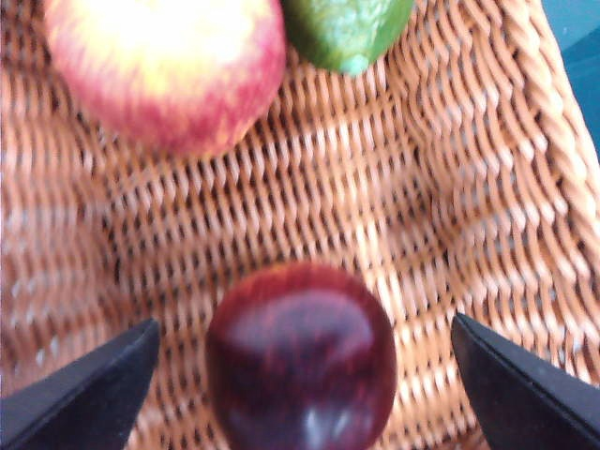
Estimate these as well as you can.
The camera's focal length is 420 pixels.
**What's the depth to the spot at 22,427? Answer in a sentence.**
Looking through the camera, the spot at 22,427 is about 7.2 cm away.

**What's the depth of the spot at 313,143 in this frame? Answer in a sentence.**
The spot at 313,143 sits 17.6 cm from the camera.

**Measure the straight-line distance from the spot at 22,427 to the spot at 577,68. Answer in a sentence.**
Between the spot at 22,427 and the spot at 577,68, the distance is 24.0 cm.

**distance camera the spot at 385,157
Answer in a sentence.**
The spot at 385,157 is at a depth of 17.8 cm.

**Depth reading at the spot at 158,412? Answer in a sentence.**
From the lens, the spot at 158,412 is about 16.5 cm away.

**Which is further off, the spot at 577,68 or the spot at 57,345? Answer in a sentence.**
Looking at the spot at 577,68 and the spot at 57,345, the one further back is the spot at 577,68.

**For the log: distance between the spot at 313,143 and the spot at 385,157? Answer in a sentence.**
Going straight from the spot at 313,143 to the spot at 385,157 covers 3.1 cm.

